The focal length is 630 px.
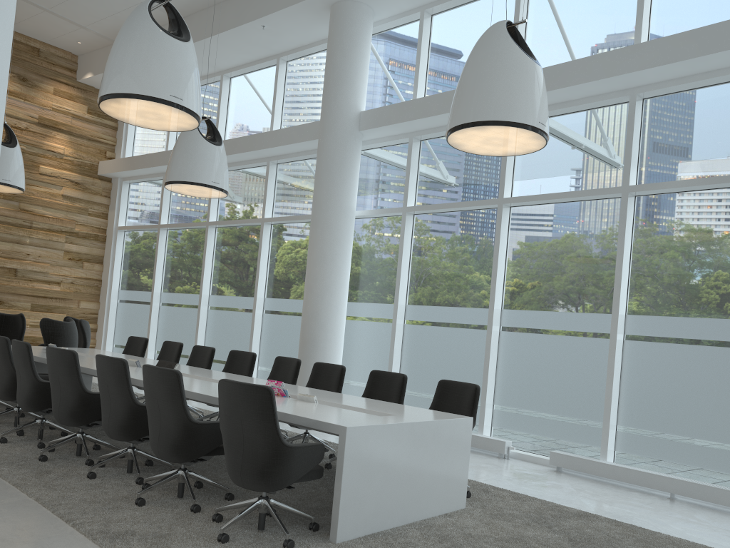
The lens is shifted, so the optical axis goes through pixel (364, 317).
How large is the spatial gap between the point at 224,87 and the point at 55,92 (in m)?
3.90

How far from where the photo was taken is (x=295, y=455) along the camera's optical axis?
3814mm

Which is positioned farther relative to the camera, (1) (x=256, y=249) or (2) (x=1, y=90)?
(1) (x=256, y=249)

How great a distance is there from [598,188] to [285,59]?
652cm

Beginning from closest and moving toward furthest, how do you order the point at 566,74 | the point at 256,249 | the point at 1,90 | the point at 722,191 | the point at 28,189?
1. the point at 1,90
2. the point at 722,191
3. the point at 566,74
4. the point at 256,249
5. the point at 28,189

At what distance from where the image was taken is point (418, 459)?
4548 millimetres

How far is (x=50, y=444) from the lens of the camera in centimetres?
568

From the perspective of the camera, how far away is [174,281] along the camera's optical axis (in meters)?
13.0

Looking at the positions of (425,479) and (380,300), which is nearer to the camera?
(425,479)

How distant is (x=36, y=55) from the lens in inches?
511

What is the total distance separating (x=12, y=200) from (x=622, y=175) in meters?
11.5

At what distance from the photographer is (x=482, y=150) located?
578cm

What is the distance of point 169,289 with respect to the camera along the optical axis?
13.1 meters

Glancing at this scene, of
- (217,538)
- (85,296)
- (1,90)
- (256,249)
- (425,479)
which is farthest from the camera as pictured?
(85,296)

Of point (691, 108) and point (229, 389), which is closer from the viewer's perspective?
point (229, 389)

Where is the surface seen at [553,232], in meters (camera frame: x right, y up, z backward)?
(2.29, 1.03, -7.67)

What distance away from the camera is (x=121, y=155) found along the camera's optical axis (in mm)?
14112

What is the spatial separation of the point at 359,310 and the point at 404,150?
2.49 meters

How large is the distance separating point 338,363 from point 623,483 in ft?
13.7

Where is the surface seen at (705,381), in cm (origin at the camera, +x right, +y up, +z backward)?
(342, -64, -634)

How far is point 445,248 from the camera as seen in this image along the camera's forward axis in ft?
28.8

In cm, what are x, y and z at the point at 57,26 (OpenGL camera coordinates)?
(-596, 563, -1225)

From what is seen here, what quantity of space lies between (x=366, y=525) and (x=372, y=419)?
696mm
